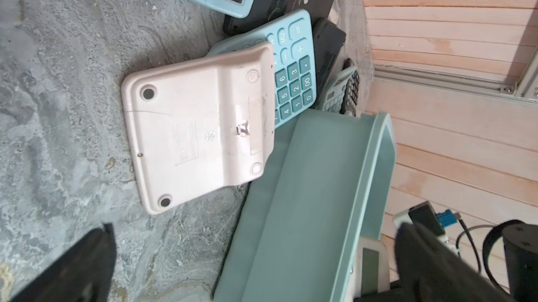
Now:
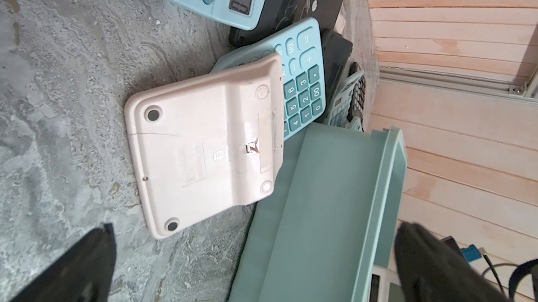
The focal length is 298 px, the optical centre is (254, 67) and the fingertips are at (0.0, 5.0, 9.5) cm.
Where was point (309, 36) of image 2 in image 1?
[300, 27]
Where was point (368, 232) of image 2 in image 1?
[353, 212]
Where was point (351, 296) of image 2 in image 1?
[335, 274]
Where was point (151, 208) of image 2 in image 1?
[145, 184]
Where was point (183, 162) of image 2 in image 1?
[177, 140]
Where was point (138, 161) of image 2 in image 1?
[133, 138]
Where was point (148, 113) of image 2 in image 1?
[143, 91]
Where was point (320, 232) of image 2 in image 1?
[308, 214]
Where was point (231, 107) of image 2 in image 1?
[223, 90]
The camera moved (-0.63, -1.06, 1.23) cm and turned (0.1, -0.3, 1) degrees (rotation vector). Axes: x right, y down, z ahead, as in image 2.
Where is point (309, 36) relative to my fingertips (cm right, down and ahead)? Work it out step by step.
Same point in image 1: (300, 27)
Lens distortion: small
Without the rotation = (300, 27) rotated by (-0.1, 0.3, -1) degrees = (301, 27)
Shift in y = 27 - 36 = -9 px, too small to triangulate
Depth: about 29.4 cm
Right of the camera: about 5.4 cm
Down from the camera: about -2.9 cm
From the fingertips = (right, down, depth) - fingertips = (5.4, -2.9, 29.4) - (0.0, 5.0, 9.5) = (5.4, -7.9, 19.9) cm
Between the fingers? no
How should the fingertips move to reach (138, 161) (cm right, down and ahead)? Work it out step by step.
Same point in image 1: (133, 138)
Lens distortion: small, but non-square pixels can throw off triangulation
Depth: about 21.0 cm
Right of the camera: about -8.2 cm
Down from the camera: about 6.2 cm
From the fingertips = (right, down, depth) - fingertips = (-8.2, 6.2, 21.0) - (0.0, 5.0, 9.5) = (-8.2, 1.2, 11.5) cm
Between the fingers? no
